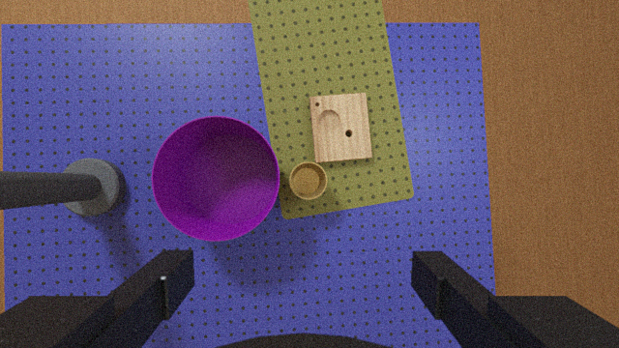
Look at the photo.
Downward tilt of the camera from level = 86 degrees
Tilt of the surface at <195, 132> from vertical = 5 degrees
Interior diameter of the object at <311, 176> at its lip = 0.05 m
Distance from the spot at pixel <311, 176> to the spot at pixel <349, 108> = 0.13 m
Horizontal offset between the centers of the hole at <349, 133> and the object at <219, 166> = 0.21 m
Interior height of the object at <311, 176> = 0.05 m
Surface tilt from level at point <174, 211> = 86 degrees
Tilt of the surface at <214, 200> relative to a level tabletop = 0 degrees
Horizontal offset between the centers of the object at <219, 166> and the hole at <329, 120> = 0.19 m
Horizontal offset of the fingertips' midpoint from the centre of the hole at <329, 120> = 0.15 m
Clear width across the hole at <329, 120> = 0.04 m
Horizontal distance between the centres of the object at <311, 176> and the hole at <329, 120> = 0.11 m
